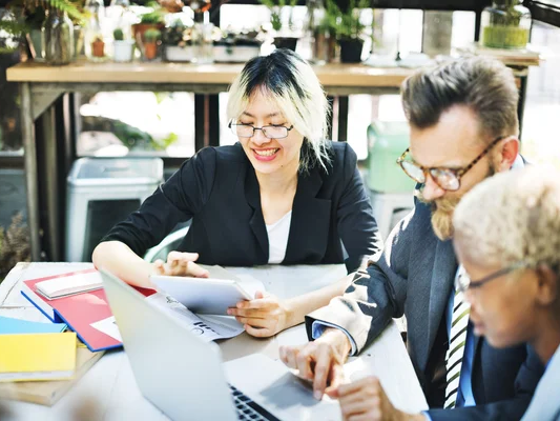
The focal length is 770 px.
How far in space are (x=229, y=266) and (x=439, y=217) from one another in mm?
760

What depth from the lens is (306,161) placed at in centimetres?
227

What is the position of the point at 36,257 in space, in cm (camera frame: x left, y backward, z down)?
(110, -345, 21)

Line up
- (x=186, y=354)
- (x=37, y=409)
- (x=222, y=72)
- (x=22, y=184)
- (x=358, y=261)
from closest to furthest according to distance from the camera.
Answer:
(x=186, y=354) → (x=37, y=409) → (x=358, y=261) → (x=222, y=72) → (x=22, y=184)

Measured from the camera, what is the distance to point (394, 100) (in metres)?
4.09

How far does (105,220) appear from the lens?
12.5 feet

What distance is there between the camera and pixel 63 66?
331cm

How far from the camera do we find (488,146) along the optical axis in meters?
1.45

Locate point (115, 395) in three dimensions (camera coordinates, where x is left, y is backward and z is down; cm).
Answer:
(30, -142, 34)

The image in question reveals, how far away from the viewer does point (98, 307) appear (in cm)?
173

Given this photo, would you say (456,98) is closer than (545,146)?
Yes

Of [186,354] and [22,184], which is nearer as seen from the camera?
[186,354]

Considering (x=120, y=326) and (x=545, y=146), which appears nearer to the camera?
(x=120, y=326)

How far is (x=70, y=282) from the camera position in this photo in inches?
72.4

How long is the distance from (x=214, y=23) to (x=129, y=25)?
1.62ft

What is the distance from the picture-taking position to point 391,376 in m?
1.51

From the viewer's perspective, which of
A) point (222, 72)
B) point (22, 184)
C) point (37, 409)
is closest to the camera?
point (37, 409)

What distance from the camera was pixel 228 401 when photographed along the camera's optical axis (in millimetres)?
1081

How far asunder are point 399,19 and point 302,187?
199cm

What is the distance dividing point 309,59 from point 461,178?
7.21 ft

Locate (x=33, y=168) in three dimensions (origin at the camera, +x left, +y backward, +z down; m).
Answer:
(1.09, -3.37, -0.18)

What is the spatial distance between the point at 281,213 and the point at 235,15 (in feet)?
6.31

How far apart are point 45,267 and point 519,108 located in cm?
262
